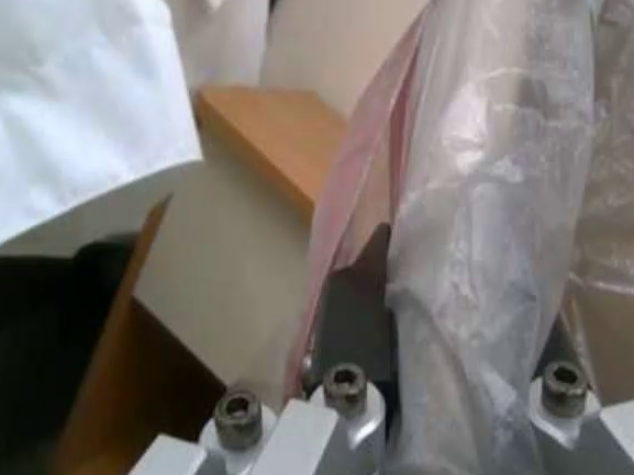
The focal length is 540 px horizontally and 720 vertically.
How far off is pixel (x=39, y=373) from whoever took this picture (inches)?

roughly 30.7 in

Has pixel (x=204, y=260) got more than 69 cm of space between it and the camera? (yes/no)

no

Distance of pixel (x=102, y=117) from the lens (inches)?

roughly 7.6 in

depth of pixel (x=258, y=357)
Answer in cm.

roughly 49.3 cm

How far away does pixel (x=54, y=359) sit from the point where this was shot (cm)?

roughly 80.8 cm

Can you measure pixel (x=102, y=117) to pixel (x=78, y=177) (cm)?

roughly 1.7 cm

